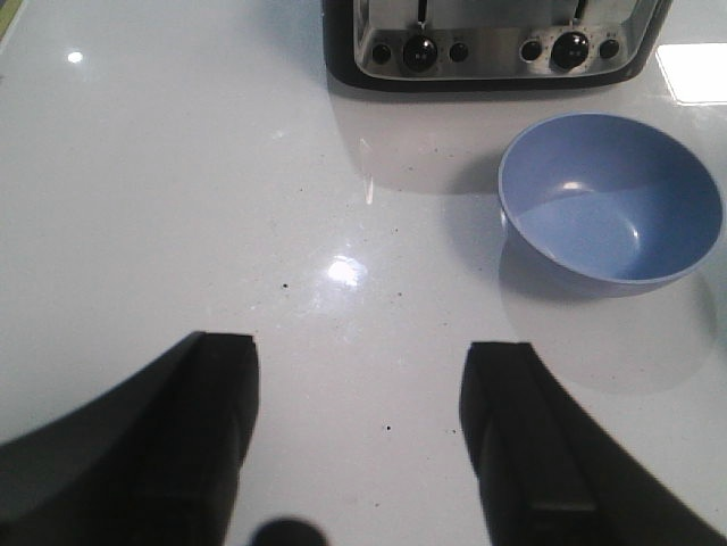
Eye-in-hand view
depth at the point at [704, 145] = 44.2 cm
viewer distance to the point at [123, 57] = 52.0 cm
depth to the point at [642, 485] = 7.4 cm
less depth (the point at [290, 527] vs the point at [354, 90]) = the point at [290, 527]
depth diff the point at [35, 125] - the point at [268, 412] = 14.0 cm
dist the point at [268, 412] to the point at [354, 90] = 28.5 cm
